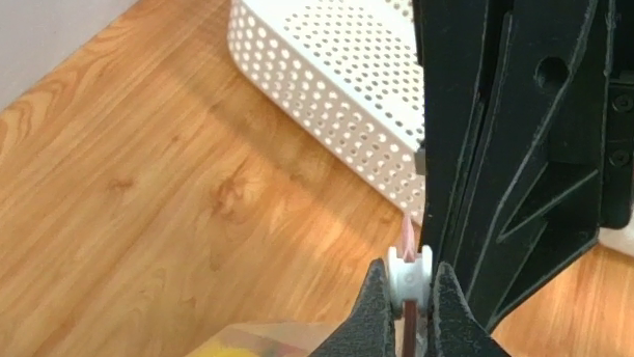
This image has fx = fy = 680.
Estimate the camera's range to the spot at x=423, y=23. 0.183 meters
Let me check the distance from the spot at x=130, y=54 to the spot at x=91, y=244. 0.166 meters
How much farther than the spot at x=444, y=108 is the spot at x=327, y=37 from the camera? 0.450 meters
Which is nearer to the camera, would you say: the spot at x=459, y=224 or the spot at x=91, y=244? the spot at x=459, y=224
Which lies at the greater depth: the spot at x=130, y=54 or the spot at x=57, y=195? the spot at x=130, y=54
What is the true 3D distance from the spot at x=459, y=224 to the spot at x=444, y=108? 0.032 meters
